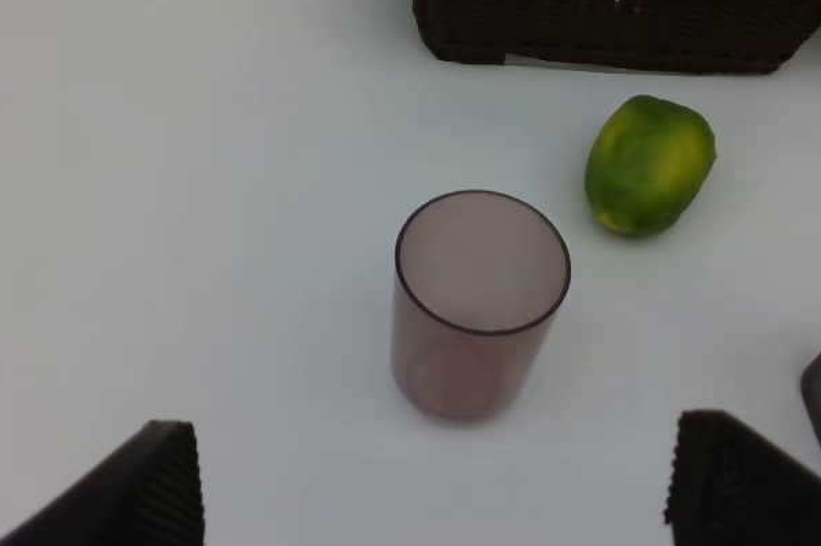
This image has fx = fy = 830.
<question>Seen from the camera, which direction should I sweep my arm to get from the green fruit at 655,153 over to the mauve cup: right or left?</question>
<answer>left</answer>
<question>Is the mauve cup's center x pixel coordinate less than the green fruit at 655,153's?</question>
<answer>yes</answer>
